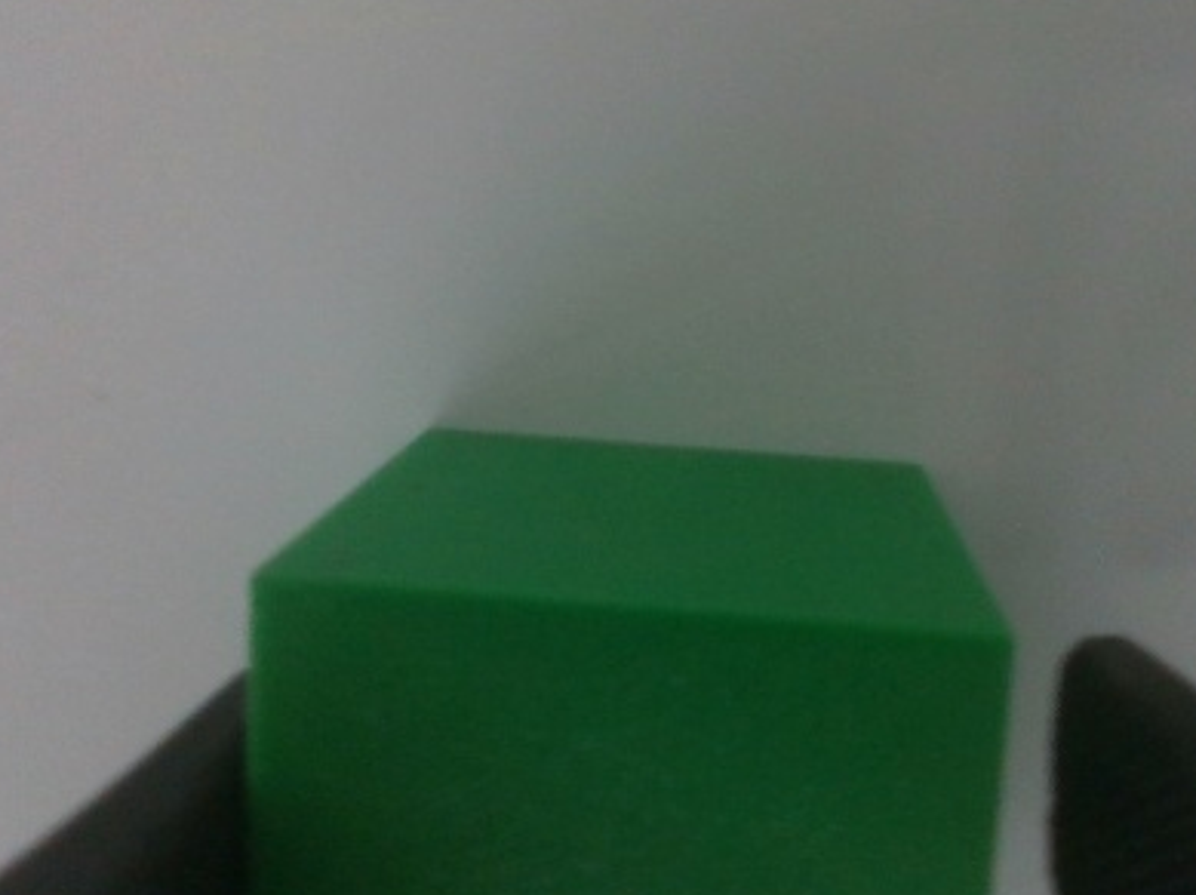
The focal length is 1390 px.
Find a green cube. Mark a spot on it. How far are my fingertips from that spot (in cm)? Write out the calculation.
Where the fingertips would meet: at (697, 772), depth ≈ 11.9 cm
Green cube: at (628, 675), depth ≈ 9.7 cm
Ahead = object depth - fingertip depth = 9.7 - 11.9 = -2.2 cm
Right of the fingertips ≈ -0.6 cm
Down from the fingertips ≈ -1.3 cm
Distance = √(ahead² + right² + down²) = √((-2.2)² + (-0.6)² + (-1.3)²) = 2.6 cm
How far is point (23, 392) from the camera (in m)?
0.159
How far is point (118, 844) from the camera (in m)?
0.088
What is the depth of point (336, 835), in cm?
10.0
